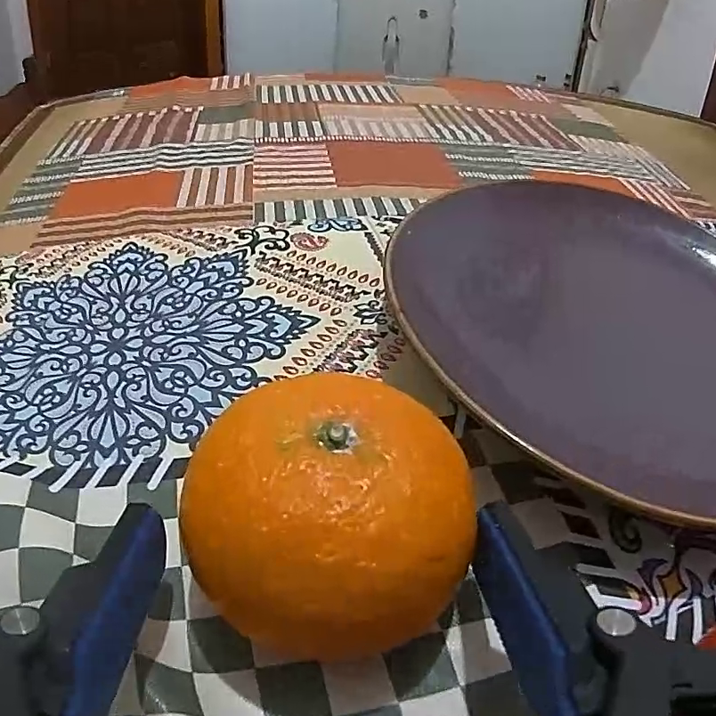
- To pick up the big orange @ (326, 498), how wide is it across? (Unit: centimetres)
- roughly 6 cm
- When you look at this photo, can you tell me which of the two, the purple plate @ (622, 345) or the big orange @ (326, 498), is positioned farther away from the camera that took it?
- the purple plate
